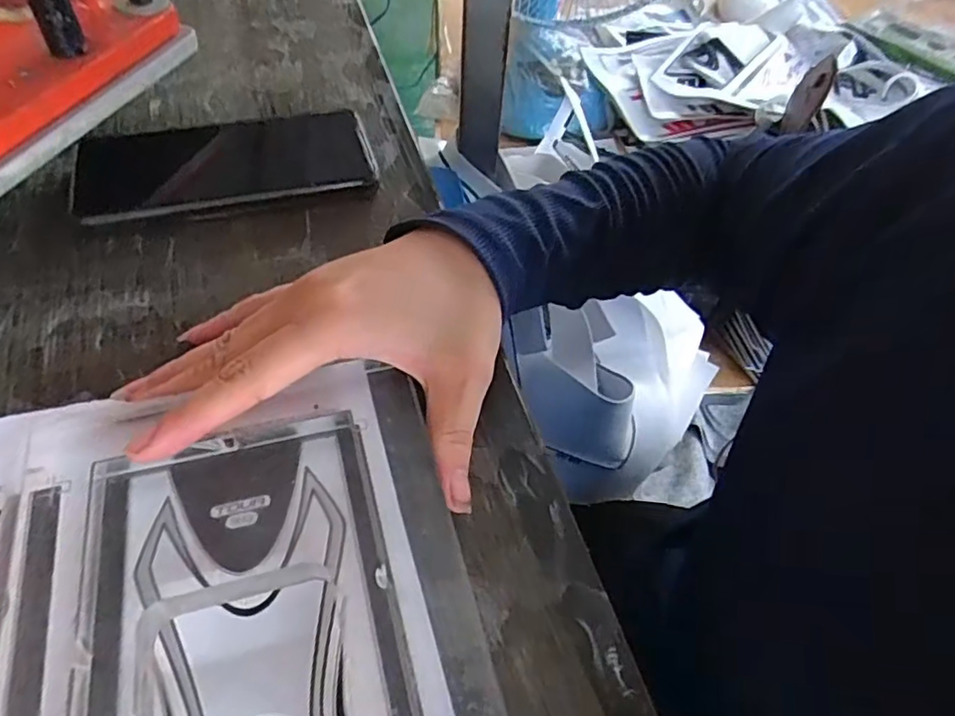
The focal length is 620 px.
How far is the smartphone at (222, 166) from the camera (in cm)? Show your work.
Opposite edges: (70, 184), (368, 149)
Physical size across the line of sight: about 17.7 cm
Size in pixels = sqrt((368 - 70)^2 + (184 - 149)^2) = 300 px
Distance from the camera = focal length * physical size / size in pixels = 620 * 17.7 / 300 = 36.6 cm
